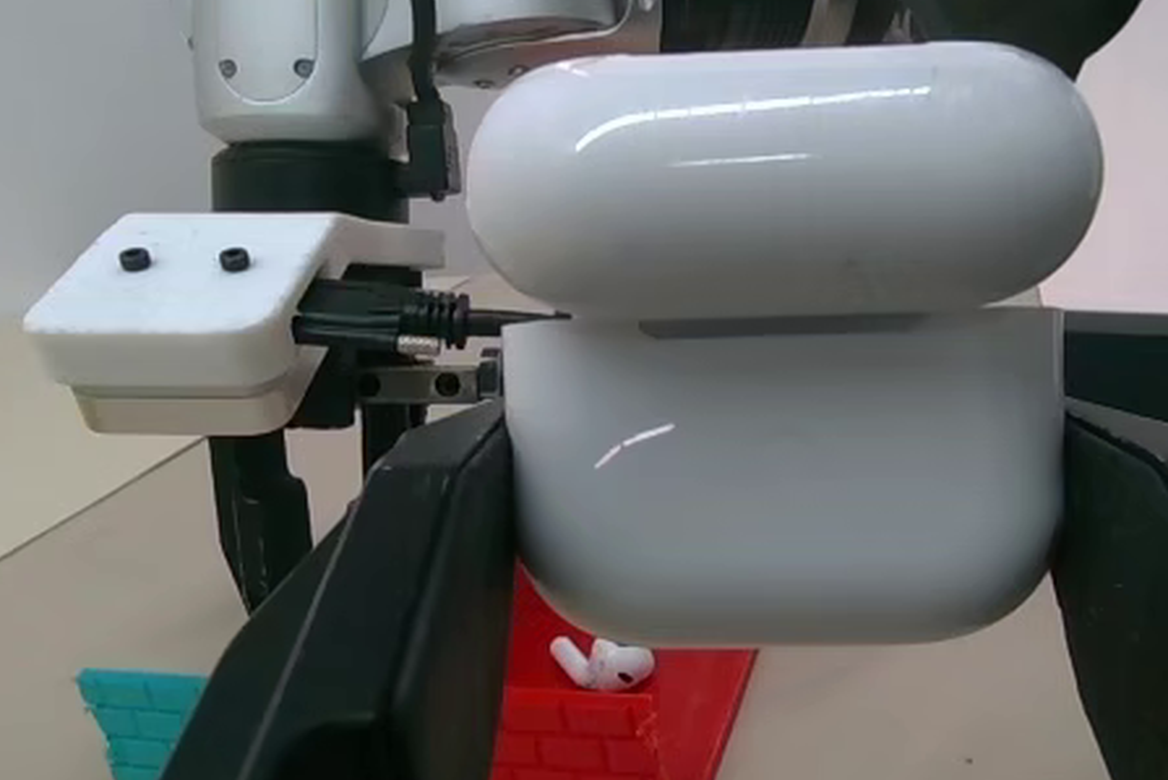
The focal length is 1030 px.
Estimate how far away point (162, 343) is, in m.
0.175
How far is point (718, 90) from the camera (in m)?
0.076
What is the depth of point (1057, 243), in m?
0.077
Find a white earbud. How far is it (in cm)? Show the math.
Location: (608, 669)
Endpoints: (557, 662), (654, 669)
Span in pixels = sqrt((654 - 557)^2 + (669 - 662)^2) = 97 px
Physical span ≈ 2.4 cm
Depth = focal length * physical span / span in pixels = 1030 * 2.4 / 97 = 25.5 cm
